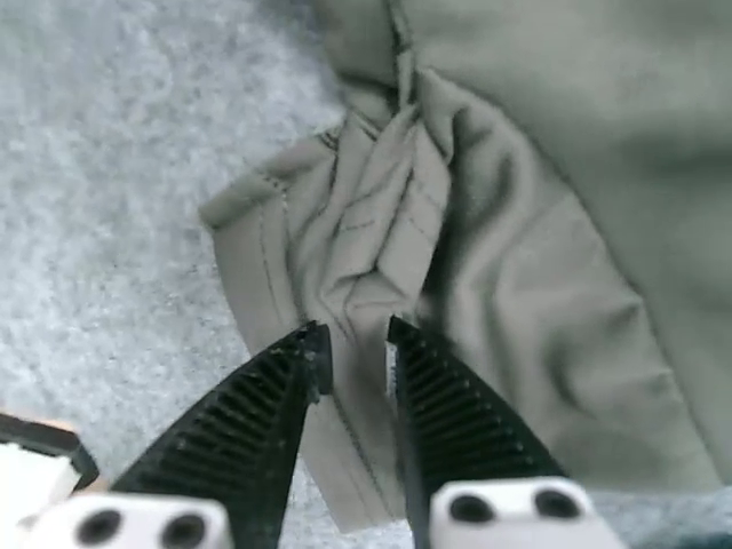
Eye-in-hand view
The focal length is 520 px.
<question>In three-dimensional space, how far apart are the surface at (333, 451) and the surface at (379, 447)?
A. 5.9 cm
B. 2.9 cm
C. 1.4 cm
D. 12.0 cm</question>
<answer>C</answer>
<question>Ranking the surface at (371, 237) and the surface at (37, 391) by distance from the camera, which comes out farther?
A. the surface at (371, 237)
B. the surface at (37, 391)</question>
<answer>B</answer>
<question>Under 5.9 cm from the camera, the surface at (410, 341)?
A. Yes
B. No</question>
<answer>B</answer>
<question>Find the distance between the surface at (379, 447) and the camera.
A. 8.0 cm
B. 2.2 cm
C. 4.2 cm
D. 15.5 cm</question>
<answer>D</answer>
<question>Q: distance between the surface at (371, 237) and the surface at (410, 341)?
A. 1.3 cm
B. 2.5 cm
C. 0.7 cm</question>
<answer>B</answer>
